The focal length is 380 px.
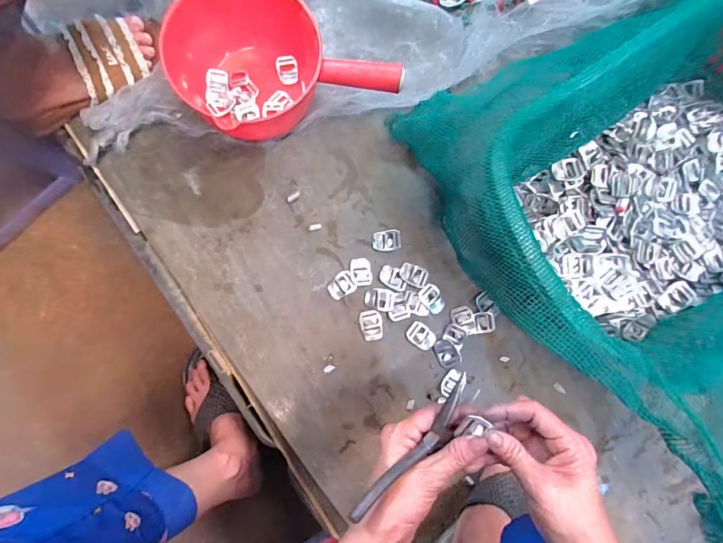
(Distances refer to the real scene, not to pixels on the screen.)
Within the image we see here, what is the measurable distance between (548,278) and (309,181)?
32.9 cm

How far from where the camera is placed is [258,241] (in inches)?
20.23

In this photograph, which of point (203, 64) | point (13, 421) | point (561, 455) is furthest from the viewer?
point (13, 421)

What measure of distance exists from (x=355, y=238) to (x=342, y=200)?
0.056 m

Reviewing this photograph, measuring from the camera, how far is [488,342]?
519 mm

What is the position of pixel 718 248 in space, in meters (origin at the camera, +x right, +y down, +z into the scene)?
(0.433, -0.028, 0.457)

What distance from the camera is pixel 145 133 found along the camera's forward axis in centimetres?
52.3

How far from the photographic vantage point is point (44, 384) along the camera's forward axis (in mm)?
617

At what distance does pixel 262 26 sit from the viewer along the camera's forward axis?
1.593ft

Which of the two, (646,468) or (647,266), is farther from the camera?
(646,468)

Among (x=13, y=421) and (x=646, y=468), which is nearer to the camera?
(x=646, y=468)

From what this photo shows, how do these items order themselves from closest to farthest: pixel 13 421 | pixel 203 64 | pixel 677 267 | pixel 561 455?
pixel 561 455 → pixel 677 267 → pixel 203 64 → pixel 13 421

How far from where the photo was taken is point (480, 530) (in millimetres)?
425

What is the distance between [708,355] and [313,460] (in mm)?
460

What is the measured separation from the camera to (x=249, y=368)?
494 mm

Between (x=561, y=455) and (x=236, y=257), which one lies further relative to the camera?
(x=236, y=257)

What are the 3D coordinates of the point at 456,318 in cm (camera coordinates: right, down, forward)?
(12.9, 6.4, 51.2)

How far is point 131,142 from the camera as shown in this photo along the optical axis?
519 mm

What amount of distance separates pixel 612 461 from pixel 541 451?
310mm

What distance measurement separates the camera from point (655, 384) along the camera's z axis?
369 millimetres

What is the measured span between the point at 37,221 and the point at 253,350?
1.533ft

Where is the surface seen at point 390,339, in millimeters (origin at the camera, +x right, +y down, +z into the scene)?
(39, 91, 509)

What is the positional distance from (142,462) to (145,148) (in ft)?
1.314
